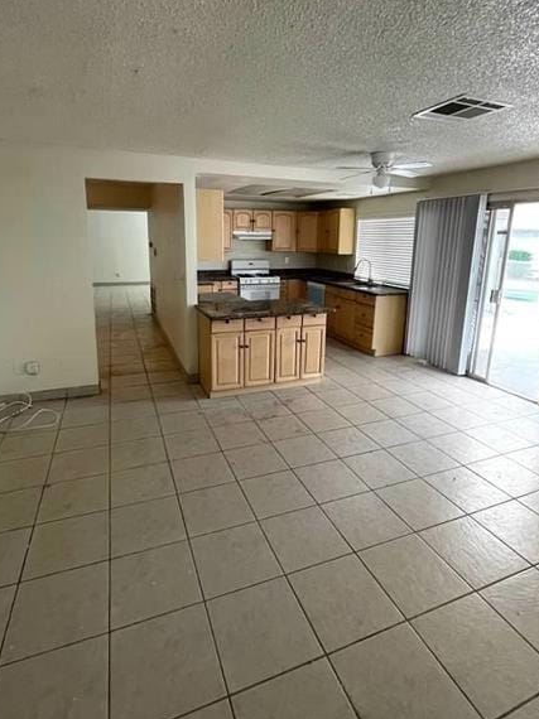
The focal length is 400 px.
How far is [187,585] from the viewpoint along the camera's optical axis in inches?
79.7

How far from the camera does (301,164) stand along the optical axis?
4.24 m

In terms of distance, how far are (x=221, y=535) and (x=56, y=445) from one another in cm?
169

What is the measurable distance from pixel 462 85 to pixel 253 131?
1.53 m

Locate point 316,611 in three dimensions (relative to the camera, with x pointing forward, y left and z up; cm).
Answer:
(192, -21, -111)

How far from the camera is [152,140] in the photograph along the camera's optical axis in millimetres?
3183

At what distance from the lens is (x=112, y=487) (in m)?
2.73

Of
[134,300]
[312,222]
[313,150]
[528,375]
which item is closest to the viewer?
[313,150]

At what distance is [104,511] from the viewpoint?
250 cm

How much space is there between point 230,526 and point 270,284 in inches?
187

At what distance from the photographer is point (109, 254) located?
10.6 m

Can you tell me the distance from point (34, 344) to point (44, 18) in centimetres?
308

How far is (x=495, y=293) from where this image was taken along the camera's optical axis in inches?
180

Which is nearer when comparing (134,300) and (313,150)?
(313,150)

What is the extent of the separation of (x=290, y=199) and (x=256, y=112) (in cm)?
465

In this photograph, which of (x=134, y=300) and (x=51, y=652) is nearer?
(x=51, y=652)

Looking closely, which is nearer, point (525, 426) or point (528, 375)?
point (525, 426)

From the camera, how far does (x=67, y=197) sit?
355 centimetres

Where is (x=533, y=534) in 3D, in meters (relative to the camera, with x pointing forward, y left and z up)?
(2.41, -1.50, -0.98)

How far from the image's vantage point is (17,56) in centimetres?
168

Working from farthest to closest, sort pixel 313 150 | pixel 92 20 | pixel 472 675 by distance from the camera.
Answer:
pixel 313 150 → pixel 472 675 → pixel 92 20

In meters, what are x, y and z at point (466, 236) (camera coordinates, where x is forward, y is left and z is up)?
(4.52, -2.28, 1.45)

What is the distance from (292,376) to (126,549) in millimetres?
2645
